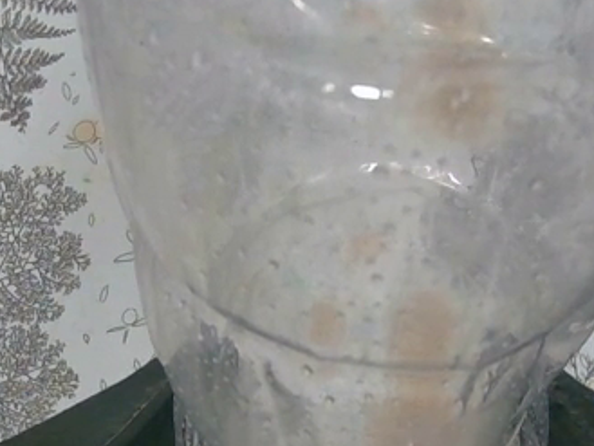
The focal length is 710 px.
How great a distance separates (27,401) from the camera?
0.29 meters

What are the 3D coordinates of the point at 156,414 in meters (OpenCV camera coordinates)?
(-0.019, 0.026, 0.098)

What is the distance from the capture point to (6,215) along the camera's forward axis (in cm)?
31.5

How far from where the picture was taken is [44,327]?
0.30 m

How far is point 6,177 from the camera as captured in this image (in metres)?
0.32

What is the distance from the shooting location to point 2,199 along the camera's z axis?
0.32 metres

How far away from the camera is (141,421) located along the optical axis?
95mm

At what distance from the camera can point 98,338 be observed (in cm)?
29.5

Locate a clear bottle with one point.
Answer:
(416, 179)

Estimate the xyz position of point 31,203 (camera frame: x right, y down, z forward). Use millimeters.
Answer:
(-113, -8, 315)

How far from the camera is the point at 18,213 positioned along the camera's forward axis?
31.4 cm
